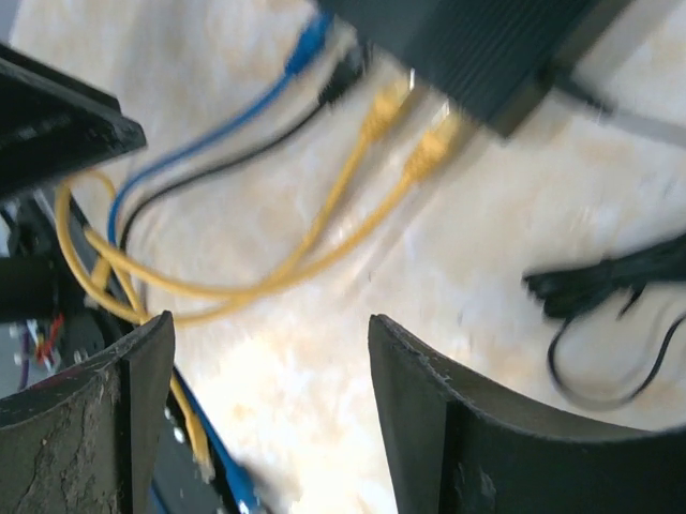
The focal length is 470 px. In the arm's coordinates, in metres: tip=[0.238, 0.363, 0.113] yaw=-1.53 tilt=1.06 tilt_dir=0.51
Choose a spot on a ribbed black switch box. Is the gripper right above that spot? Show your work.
Ribbed black switch box: pixel (480, 45)
Spot straight below the gripper: (400, 305)
Offset right in the picture ≈ 0.047 m
Offset up in the picture ≈ 0.103 m
Picture right, in the arm's axes = (cos(yaw), sin(yaw)) = (cos(-1.53), sin(-1.53)) = (0.041, -0.999)
Picture up, in the arm's axes = (-sin(yaw), cos(yaw)) = (0.999, 0.041)
Move = offset right * picture right + offset up * picture up = 0.047 * (0.041, -0.999) + 0.103 * (0.999, 0.041) = (0.105, -0.043) m
New position = tip + move = (0.238, 0.363) + (0.105, -0.043) = (0.343, 0.320) m
Length of the move = sqrt(0.105^2 + (-0.043)^2) = 0.113 m
Lined up (within 0.02 m)? 0.113 >= 0.02, so no
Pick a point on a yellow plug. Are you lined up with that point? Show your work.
Yellow plug: pixel (445, 138)
Spot straight below the gripper: (400, 305)
Offset right in the picture ≈ 0.027 m
Offset up in the picture ≈ 0.075 m
Picture right, in the arm's axes = (cos(yaw), sin(yaw)) = (cos(-1.53), sin(-1.53)) = (0.041, -0.999)
Picture up, in the arm's axes = (-sin(yaw), cos(yaw)) = (0.999, 0.041)
Move = offset right * picture right + offset up * picture up = 0.027 * (0.041, -0.999) + 0.075 * (0.999, 0.041) = (0.076, -0.024) m
New position = tip + move = (0.238, 0.363) + (0.076, -0.024) = (0.314, 0.339) m
Length of the move = sqrt(0.076^2 + (-0.024)^2) = 0.080 m
Lined up (within 0.02 m)? 0.080 >= 0.02, so no
